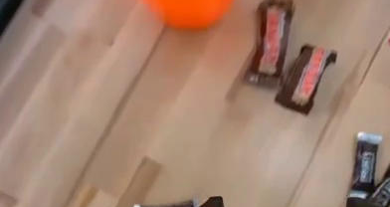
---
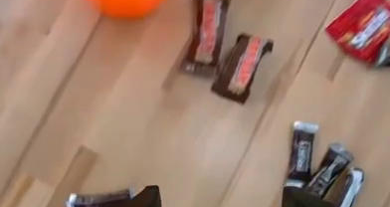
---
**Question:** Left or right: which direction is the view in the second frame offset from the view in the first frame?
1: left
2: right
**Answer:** 2

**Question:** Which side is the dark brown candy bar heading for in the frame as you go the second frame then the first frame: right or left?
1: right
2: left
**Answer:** 1

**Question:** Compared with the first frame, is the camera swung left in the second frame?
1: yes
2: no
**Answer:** 2

